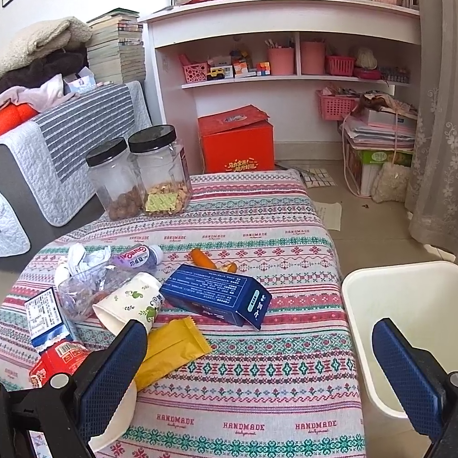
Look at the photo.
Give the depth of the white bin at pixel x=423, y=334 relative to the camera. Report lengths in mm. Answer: Somewhere near 435mm.
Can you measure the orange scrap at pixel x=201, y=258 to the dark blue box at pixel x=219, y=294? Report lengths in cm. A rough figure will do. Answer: My estimate is 10cm.
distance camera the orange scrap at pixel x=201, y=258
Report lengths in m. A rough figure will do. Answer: Depth: 0.40m.
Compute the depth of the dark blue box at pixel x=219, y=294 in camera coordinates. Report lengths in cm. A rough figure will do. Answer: That's 32cm.
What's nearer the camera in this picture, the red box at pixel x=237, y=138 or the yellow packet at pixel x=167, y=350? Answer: The yellow packet is closer to the camera.
